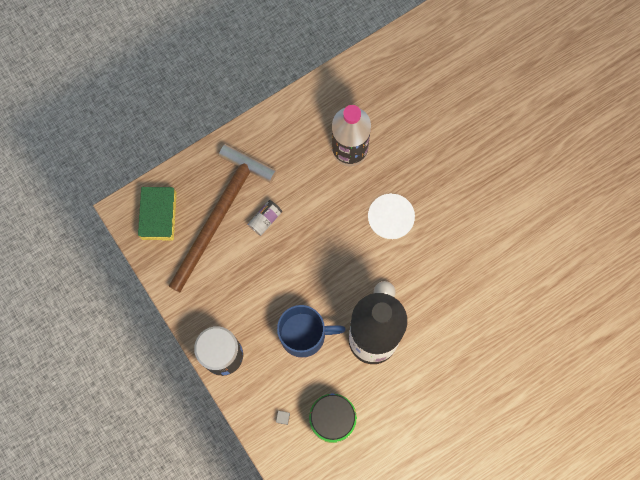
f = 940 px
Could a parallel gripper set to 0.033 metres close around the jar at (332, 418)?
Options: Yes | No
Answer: No
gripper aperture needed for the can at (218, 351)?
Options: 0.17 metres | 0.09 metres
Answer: 0.09 metres
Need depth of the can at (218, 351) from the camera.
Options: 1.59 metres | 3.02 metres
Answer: 1.59 metres
